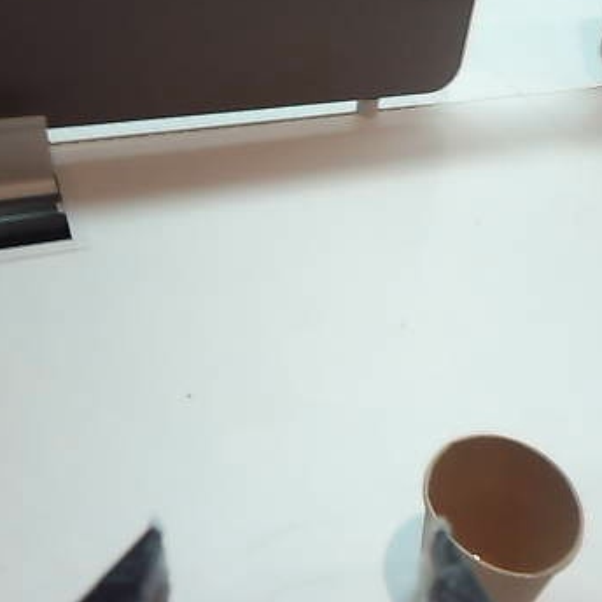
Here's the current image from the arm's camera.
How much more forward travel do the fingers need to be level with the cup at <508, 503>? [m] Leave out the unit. 0.234
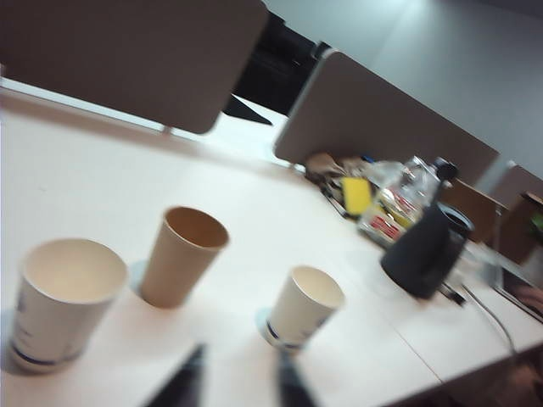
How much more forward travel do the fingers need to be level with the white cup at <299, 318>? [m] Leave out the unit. 0.242
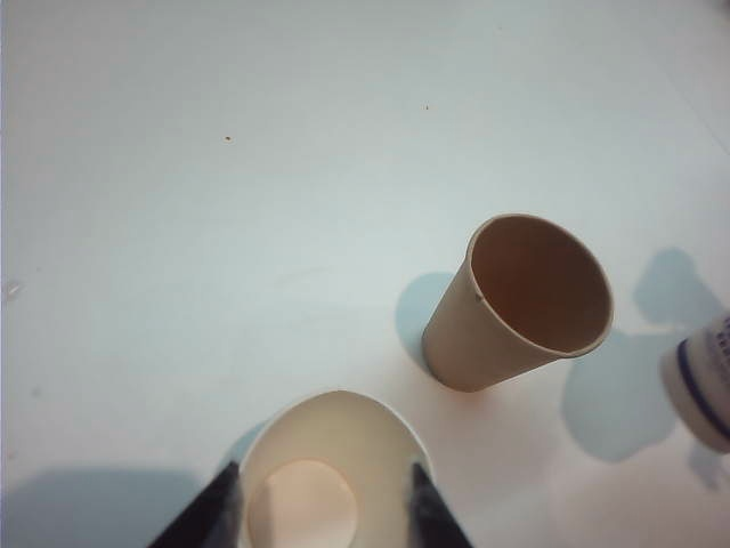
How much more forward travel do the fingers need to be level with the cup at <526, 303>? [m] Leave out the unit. 0.189
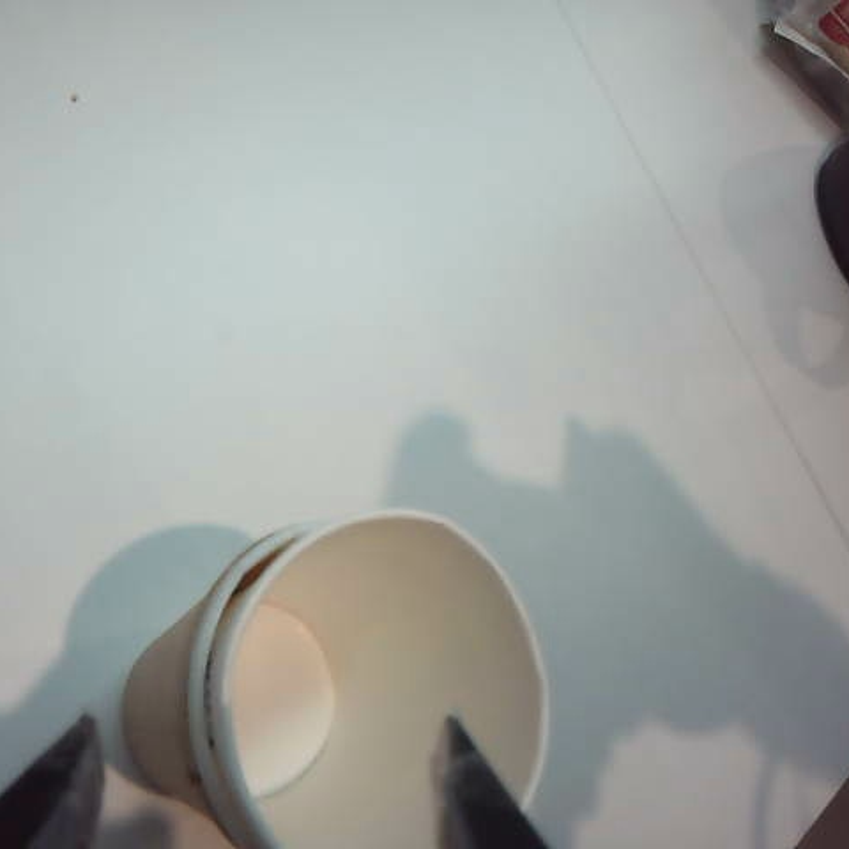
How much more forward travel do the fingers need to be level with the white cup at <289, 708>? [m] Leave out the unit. 0.121
